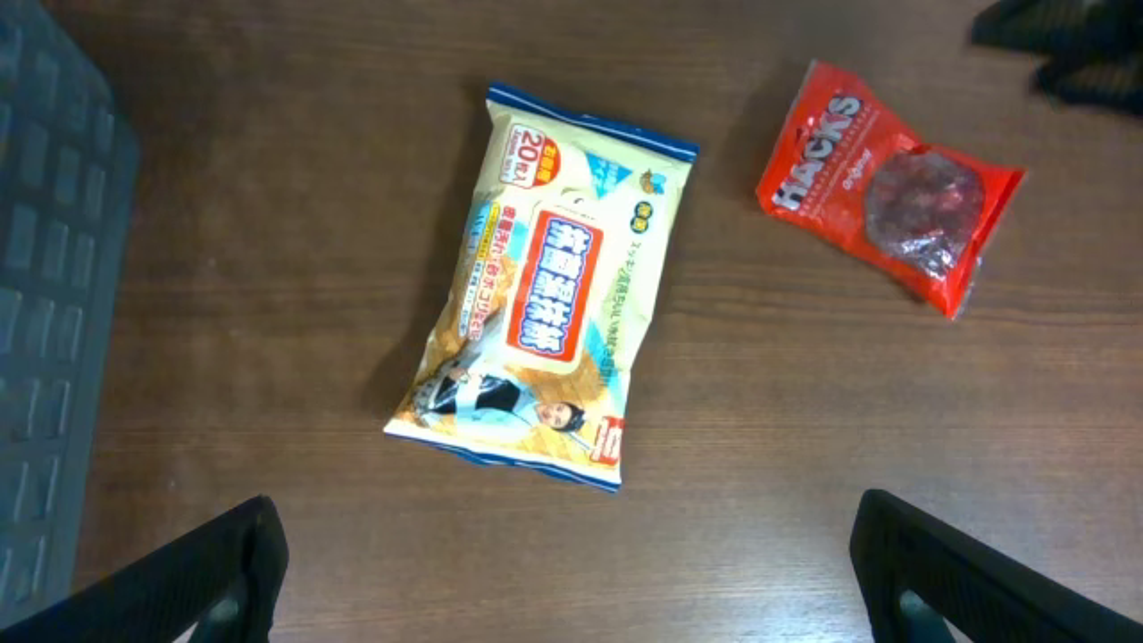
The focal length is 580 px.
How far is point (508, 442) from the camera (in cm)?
31.9
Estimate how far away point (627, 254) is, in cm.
35.2
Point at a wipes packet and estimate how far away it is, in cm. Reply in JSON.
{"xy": [518, 395], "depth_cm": 32.2}
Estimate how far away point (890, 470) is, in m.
0.384
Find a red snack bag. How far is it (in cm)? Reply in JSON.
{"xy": [902, 199], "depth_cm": 37.6}
